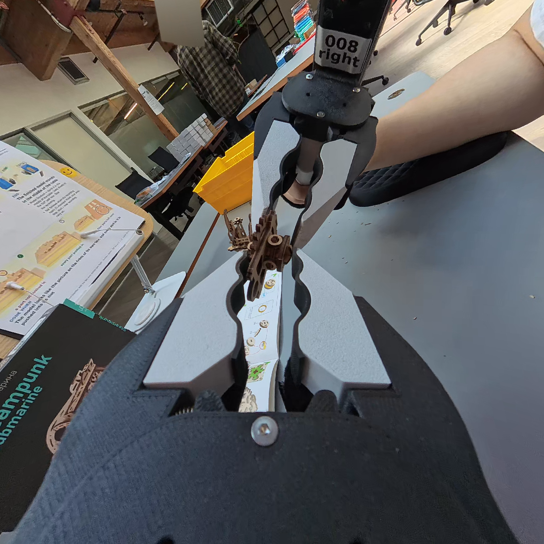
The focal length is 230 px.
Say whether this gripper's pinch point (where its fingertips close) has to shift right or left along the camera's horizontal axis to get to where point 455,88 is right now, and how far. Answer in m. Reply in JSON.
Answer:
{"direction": "right", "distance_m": 0.203}

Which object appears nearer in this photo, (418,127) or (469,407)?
(469,407)

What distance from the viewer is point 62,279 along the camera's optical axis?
36.8cm

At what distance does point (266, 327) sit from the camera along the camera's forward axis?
294mm

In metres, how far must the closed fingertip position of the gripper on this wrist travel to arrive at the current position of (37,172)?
0.531

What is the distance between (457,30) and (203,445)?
13.513 feet

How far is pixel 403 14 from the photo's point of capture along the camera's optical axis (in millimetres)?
4262

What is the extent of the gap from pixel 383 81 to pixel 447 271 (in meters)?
3.513

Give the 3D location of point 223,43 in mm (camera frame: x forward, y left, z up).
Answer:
(2303, 490, 2309)

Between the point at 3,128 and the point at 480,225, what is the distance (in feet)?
17.966

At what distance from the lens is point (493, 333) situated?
16.8 cm

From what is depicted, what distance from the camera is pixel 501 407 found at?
14.3cm

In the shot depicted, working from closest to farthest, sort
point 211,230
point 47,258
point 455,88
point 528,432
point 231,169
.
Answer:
point 528,432, point 455,88, point 47,258, point 231,169, point 211,230

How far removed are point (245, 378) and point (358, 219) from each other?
25.9 cm

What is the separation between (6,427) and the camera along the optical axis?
21.4 cm

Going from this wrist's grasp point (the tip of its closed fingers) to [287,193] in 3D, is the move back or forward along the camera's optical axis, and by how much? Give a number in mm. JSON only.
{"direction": "forward", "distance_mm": 100}

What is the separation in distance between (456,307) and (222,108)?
3.105 metres

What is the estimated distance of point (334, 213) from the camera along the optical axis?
373 mm

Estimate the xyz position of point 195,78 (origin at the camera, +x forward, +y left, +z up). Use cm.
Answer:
(243.1, 81.0, 206.2)

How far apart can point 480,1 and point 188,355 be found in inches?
182.53

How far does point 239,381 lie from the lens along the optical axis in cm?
25.1

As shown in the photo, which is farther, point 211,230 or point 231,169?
point 211,230

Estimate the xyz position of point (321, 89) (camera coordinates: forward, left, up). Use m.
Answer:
(0.185, -0.040, 0.148)

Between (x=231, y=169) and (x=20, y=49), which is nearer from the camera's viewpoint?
(x=231, y=169)

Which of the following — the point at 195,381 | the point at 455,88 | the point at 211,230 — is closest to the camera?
the point at 195,381

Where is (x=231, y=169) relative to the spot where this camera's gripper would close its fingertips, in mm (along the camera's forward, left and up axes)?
(404, 97, 235)

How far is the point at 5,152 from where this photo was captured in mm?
403
